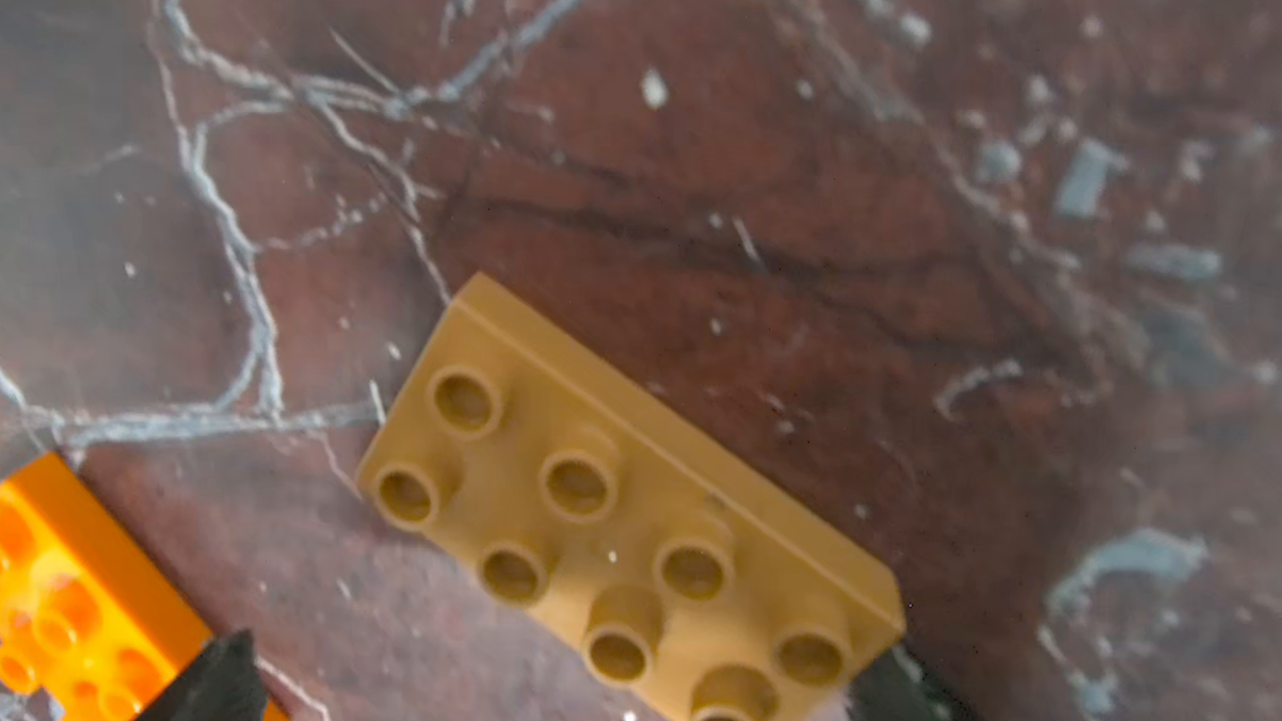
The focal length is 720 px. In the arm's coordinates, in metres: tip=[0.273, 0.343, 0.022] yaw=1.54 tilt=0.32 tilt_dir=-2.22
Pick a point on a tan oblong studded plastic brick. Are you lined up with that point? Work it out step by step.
Tan oblong studded plastic brick: pixel (634, 555)
Spot straight below the gripper: (557, 663)
Offset right in the image ≈ 0.009 m
Offset up in the image ≈ 0.017 m
Image right, in the arm's axes = (cos(yaw), sin(yaw)) = (cos(1.54), sin(1.54)) = (0.031, 1.000)
Image up, in the arm's axes = (-sin(yaw), cos(yaw)) = (-1.000, 0.031)
Move = offset right * image right + offset up * image up = 0.009 * (0.031, 1.000) + 0.017 * (-1.000, 0.031) = (-0.017, 0.010) m
Target = tip + move = (0.273, 0.343) + (-0.017, 0.010) = (0.256, 0.353) m
Distance to move = sqrt((-0.017)^2 + 0.010^2) = 0.01972 m
Lined up (within 0.02 m)? 0.01972 < 0.02, so yes
